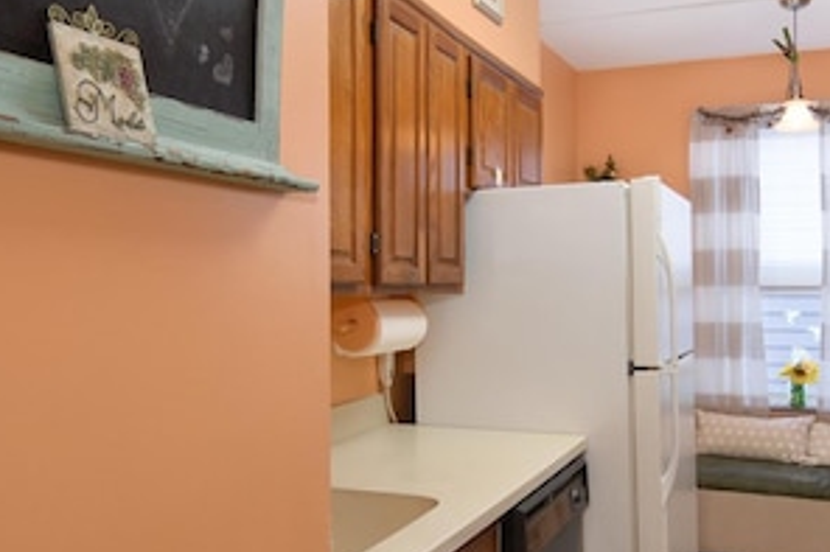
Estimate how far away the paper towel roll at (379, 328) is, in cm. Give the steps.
Endpoints: (331, 326), (428, 326)
True size ~ 27.3 cm
Apparent size = 428 - 331 = 97 px
Focal length ~ 830 px
Depth = focal length * true size / apparent size = 830 * 27.3 / 97 = 233.6 cm
